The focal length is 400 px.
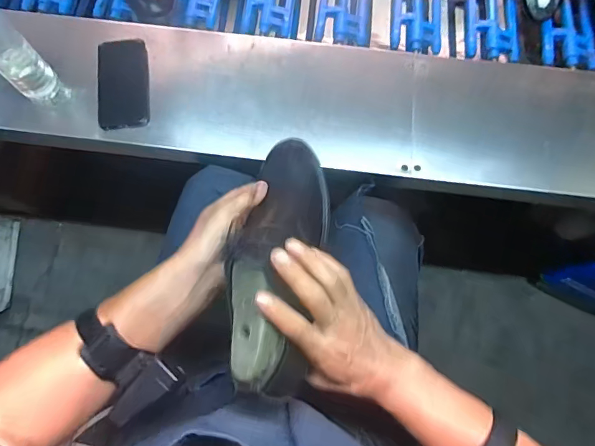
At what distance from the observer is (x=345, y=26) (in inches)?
29.33

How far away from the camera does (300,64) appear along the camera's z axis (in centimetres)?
69.0

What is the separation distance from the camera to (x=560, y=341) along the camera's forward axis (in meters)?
1.45

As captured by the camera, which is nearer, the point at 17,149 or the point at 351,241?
the point at 351,241

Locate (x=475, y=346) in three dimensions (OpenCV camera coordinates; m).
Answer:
(0.583, 0.400, 1.377)

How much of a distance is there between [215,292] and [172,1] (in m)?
0.63

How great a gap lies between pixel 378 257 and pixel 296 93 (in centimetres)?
31.3

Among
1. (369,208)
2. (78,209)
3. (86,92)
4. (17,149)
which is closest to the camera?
(369,208)

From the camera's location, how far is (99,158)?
4.382 ft

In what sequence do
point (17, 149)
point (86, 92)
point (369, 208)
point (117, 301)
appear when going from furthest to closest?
1. point (17, 149)
2. point (86, 92)
3. point (369, 208)
4. point (117, 301)

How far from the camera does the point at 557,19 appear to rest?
2.689ft

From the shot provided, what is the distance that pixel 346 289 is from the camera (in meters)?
0.39

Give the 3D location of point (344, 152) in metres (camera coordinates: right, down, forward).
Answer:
(0.076, -0.117, 0.656)

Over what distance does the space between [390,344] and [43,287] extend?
1408mm

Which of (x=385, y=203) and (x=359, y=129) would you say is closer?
(x=385, y=203)

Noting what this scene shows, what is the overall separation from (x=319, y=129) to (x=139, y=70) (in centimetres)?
33.2

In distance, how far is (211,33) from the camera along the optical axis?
2.237 feet

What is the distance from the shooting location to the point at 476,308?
4.554 feet

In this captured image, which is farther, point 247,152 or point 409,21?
point 409,21

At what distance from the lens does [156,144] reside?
655 millimetres

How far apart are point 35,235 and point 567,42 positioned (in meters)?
1.66

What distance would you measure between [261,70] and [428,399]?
0.55 m

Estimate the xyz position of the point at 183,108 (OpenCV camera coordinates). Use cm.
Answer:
(-19.4, -19.6, 66.7)
